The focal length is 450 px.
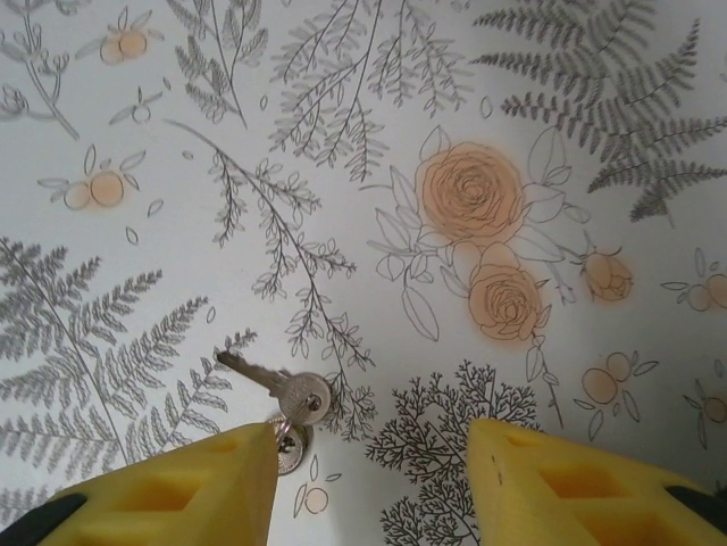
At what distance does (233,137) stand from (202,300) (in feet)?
0.20

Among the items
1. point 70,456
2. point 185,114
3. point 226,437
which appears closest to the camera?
point 226,437

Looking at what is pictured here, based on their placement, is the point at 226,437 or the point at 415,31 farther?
the point at 415,31

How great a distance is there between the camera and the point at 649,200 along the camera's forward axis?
0.17m

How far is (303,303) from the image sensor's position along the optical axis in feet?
0.49

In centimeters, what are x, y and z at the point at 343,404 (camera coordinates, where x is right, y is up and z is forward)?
(-0.8, -4.3, 14.5)

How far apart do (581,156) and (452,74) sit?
0.193 ft

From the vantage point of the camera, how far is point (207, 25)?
0.17m

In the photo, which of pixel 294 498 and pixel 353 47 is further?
pixel 353 47

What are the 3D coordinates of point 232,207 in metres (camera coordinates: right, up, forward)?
(-0.047, 0.023, 0.156)

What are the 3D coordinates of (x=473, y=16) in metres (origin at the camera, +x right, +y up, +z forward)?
(0.043, 0.104, 0.179)

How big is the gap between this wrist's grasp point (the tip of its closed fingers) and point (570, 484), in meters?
0.04

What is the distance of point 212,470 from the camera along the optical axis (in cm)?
7.0

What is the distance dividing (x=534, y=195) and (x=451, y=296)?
0.05m

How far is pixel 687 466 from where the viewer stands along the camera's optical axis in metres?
0.15

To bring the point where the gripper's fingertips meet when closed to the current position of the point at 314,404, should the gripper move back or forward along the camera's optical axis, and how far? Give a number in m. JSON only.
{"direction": "forward", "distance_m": 0.050}

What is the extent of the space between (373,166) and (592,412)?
115 millimetres

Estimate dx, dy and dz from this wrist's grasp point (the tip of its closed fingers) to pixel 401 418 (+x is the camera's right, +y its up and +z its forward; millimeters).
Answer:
(10, -12, 52)

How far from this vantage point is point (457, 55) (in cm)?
17.5

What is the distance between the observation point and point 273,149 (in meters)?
0.16

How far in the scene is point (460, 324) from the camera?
153 mm

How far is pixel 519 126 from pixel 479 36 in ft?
0.14

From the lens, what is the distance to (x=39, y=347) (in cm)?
14.1

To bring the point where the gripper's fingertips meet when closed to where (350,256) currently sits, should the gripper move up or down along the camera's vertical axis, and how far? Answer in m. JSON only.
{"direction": "up", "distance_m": 0.041}

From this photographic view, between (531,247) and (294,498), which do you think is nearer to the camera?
(294,498)

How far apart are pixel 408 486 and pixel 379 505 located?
0.42 inches

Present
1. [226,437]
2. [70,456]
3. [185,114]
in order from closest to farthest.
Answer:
[226,437], [70,456], [185,114]
